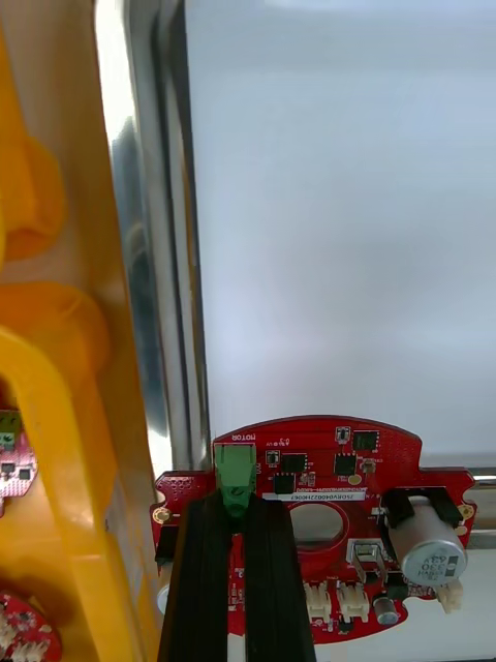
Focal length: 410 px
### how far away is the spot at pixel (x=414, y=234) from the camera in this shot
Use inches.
That's 6.8 in.

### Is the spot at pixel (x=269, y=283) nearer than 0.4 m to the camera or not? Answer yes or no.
yes

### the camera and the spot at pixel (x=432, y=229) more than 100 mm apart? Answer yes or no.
yes

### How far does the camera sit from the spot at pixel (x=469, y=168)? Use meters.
The spot at pixel (x=469, y=168) sits about 0.163 m away.

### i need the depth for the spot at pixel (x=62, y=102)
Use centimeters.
15.3 cm or so.

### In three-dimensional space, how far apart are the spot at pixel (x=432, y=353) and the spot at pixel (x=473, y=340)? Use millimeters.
Close to 20 mm.

